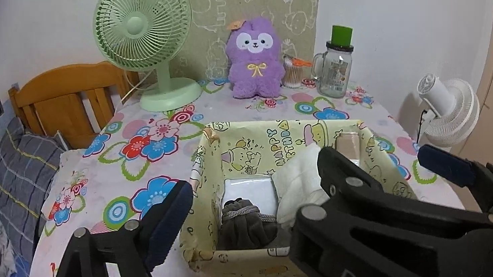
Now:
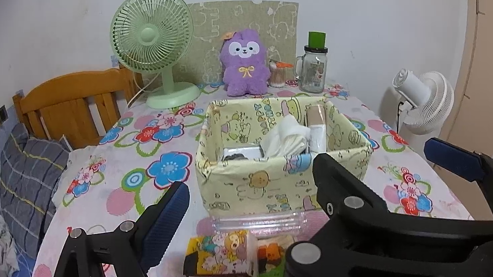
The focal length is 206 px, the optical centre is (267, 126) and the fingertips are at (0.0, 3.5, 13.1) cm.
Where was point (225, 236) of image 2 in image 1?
out of view
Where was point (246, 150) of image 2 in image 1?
[255, 183]
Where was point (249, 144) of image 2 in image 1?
[258, 176]
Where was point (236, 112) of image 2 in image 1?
[242, 139]
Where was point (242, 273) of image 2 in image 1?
out of view
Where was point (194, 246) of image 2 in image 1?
out of view
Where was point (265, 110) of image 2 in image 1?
[282, 136]
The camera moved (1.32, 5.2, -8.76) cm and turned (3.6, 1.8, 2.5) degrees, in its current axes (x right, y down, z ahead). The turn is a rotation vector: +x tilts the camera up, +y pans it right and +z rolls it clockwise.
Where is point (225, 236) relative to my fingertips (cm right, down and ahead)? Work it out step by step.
Same point in image 1: out of view, so can't triangulate
Depth by eye ≈ 17.8 cm
Right of the camera ≈ -4.0 cm
Down from the camera ≈ 10.7 cm
Offset = (right, down, depth) − fingertips = (-4.0, 10.7, 17.8) − (0.0, 3.5, 13.1) = (-4.0, 7.2, 4.7) cm
Between the fingers? no
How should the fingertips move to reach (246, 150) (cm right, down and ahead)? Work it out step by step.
Same point in image 1: (255, 183)
Lens distortion: small
Corrected for the turn = (255, 183) rotated by (-3.6, -1.8, -2.5) degrees = (251, 198)
Parallax in y = 198 − 150 = 48 px
Pixels from centre = 198 − 126 = 72 px
Depth = (focal length × move down − pixels from centre × move ahead) ÷ parallax = (206 × 5.2 − 72 × (-8.76)) ÷ 48 = (1071.2 − (-630.72)) ÷ 48 = 1701.92 ÷ 48 = 35.5 cm
Right of the camera = (x − centre x) × depth ÷ focal length = (246 − 267) × 35.5 ÷ 206 = -3.6 cm
Down from the camera = (y − centre y) × depth ÷ focal length = (150 − 126) × 35.5 ÷ 206 = 4.1 cm
Offset = (right, down, depth) − fingertips = (-3.6, 4.1, 35.5) − (0.0, 3.5, 13.1) = (-3.6, 0.6, 22.4) cm
Between the fingers? no
